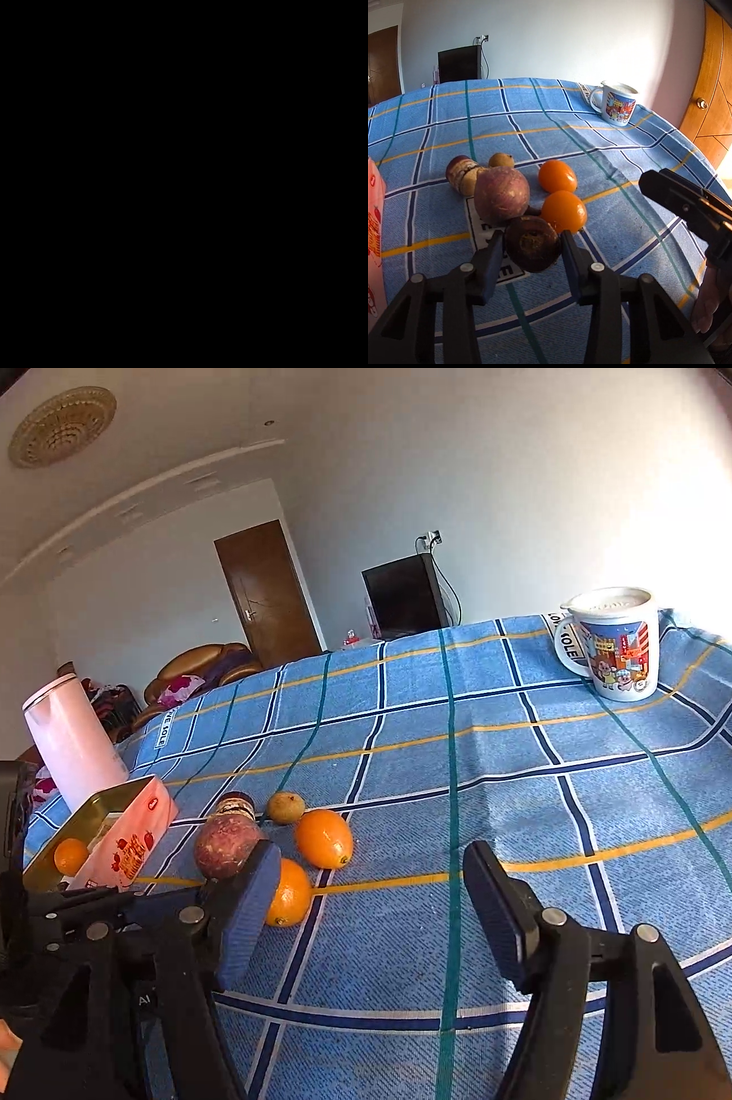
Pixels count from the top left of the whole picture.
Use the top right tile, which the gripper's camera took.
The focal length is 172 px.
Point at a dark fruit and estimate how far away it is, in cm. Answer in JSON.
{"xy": [532, 248], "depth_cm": 10.7}
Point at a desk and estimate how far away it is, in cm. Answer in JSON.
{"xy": [620, 157], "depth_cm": 24.9}
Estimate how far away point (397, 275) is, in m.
0.10
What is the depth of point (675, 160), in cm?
26.8
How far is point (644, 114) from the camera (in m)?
0.36
